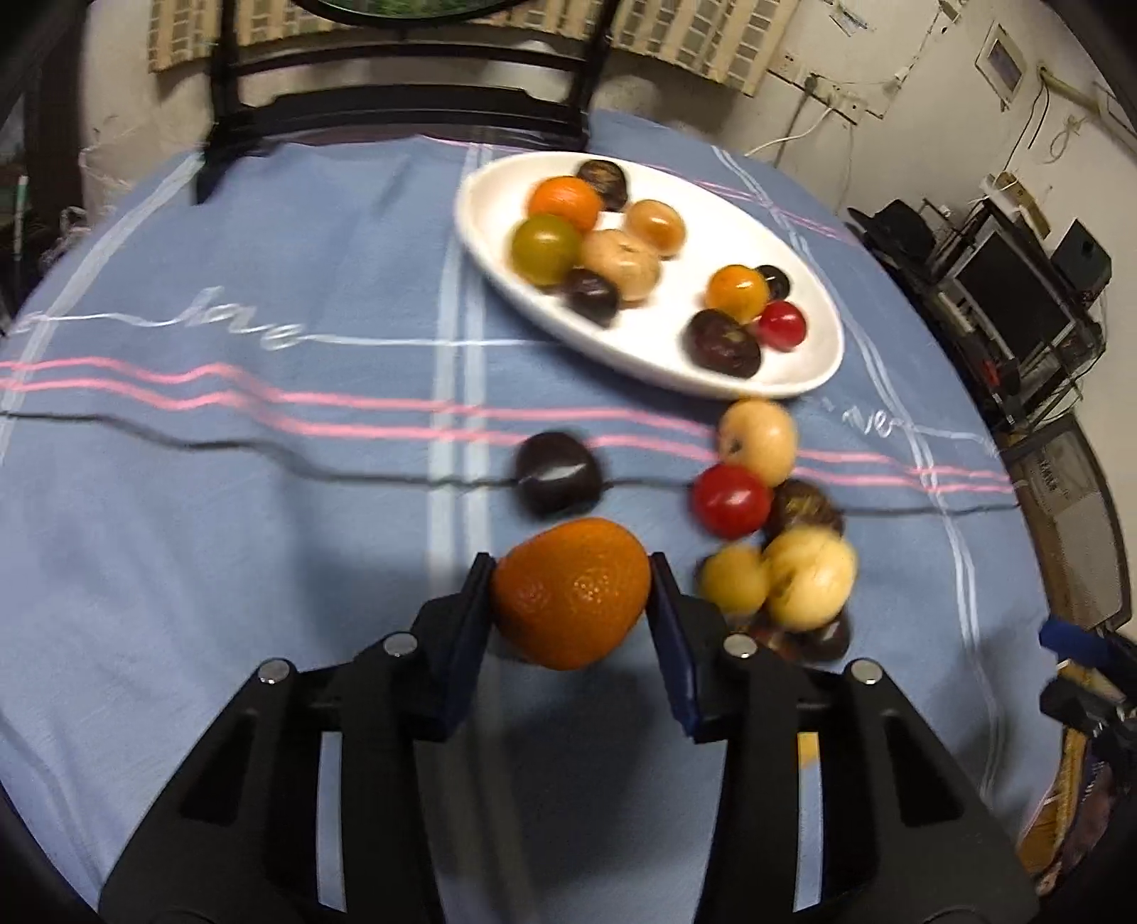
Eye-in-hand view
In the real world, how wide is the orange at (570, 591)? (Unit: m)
0.042 m

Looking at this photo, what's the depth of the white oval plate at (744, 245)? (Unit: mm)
303 mm

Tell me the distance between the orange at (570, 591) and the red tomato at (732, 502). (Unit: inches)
3.6 in

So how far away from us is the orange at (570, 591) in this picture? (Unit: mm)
96 mm

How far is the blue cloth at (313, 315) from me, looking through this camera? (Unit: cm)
18.1 cm

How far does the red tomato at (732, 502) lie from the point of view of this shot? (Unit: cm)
16.0 cm

